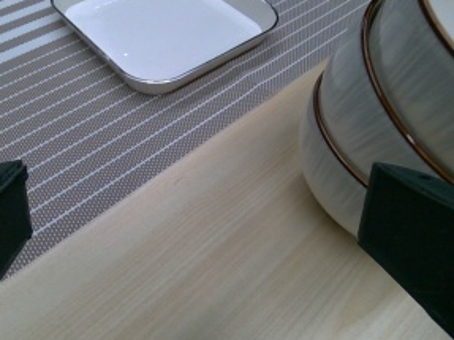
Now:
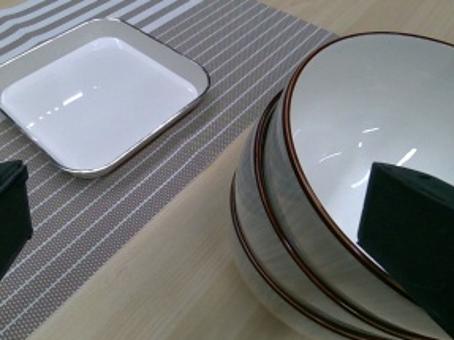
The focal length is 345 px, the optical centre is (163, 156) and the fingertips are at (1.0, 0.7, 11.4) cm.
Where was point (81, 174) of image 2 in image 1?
[144, 88]
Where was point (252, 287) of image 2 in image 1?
[321, 195]
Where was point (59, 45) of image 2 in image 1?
out of view
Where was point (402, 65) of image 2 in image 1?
out of view
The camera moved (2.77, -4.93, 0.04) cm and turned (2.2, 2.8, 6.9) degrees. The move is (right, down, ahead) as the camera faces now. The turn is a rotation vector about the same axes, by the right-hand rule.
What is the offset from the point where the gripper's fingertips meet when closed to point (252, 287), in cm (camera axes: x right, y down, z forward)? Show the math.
In image 1: (321, 195)
Lens distortion: small
Corrected for the turn = (321, 195) rotated by (-2.2, -2.8, -6.9) degrees = (306, 190)
Parallax in y = 190 − 287 = -97 px
Pixels from centre = 190 − 156 = 34 px
Depth = (focal length × move down − pixels from centre × move ahead) / parallax = (345 × (-4.93) − 34 × 0.04) / (-97) = (-1700.85 − 1.36) / (-97) = -1702.21 / (-97) = 17.5 cm
Right of the camera = (x − centre x) × depth / focal length = (252 − 163) × 17.5 / 345 = 4.5 cm
Down from the camera = (y − centre y) × depth / focal length = (287 − 156) × 17.5 / 345 = 6.6 cm
From the fingertips = (right, down, depth) − fingertips = (4.5, 6.6, 17.5) − (1.0, 0.7, 11.4) = (3.5, 5.9, 6.1) cm
Between the fingers? no
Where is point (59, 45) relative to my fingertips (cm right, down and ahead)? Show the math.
In image 1: out of view, so can't triangulate
Depth ≈ 32.8 cm
Right of the camera = (x − centre x) × depth / focal length = (59 − 163) × 32.8 / 345 = -9.9 cm
Down from the camera = (y − centre y) × depth / focal length = (45 − 156) × 32.8 / 345 = -10.6 cm
From the fingertips = (right, down, depth) − fingertips = (-9.9, -10.6, 32.8) − (1.0, 0.7, 11.4) = (-10.9, -11.3, 21.4) cm
Between the fingers? no
